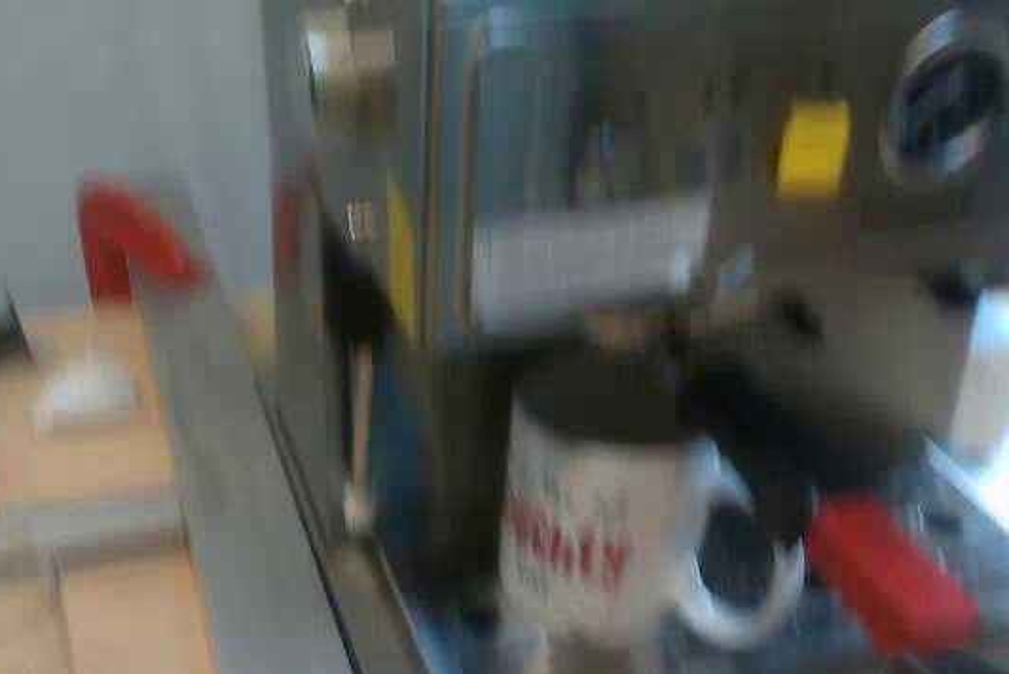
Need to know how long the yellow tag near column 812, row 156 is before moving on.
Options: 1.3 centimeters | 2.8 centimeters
2.8 centimeters
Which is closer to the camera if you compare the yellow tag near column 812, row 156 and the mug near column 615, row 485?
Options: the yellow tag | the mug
the yellow tag
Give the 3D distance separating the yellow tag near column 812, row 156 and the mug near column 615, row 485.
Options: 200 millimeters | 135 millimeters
135 millimeters
